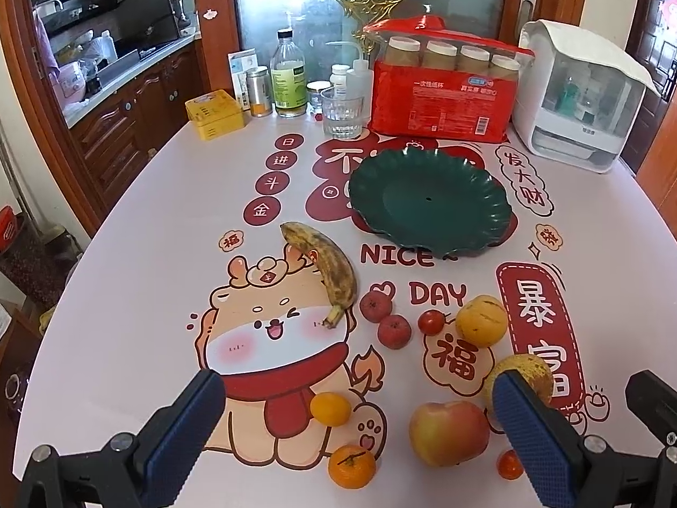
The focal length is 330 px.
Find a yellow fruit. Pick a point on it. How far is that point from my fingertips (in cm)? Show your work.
Where the fingertips would meet: at (354, 366), depth ≈ 13.1 cm
Yellow fruit: at (481, 320), depth ≈ 30.8 cm
Forward = object depth − fingertip depth = 30.8 − 13.1 = 17.7 cm
Right of the fingertips ≈ 12.5 cm
Down from the fingertips ≈ 0.4 cm
Total distance = √(forward² + right² + down²) = √(17.7² + 12.5² + 0.4²) = 21.7 cm
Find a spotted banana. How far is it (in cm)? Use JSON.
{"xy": [323, 269], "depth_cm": 37.0}
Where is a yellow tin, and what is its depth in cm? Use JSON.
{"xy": [215, 114], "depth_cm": 58.5}
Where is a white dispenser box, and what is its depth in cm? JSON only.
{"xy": [581, 97], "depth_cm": 47.2}
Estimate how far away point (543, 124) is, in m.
0.530
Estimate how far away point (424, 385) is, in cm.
31.6
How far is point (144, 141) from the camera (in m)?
1.370
